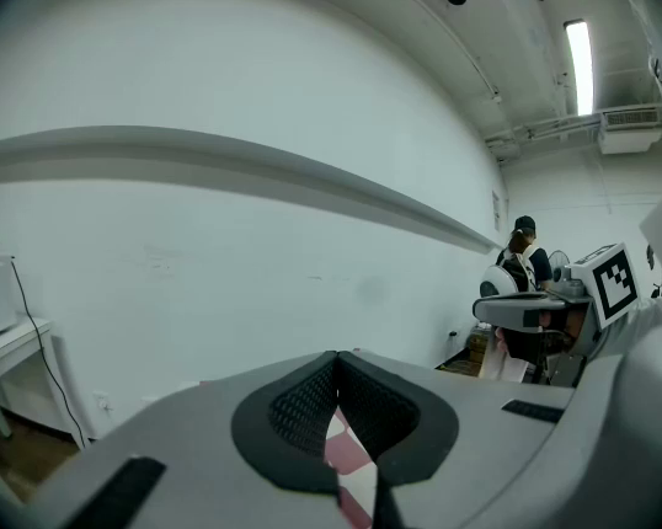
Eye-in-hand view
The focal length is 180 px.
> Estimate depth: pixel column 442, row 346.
Approximately 155cm
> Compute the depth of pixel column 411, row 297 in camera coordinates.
Approximately 125cm
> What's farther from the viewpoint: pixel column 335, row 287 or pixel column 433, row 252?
Pixel column 433, row 252
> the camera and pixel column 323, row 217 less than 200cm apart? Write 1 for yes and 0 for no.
1
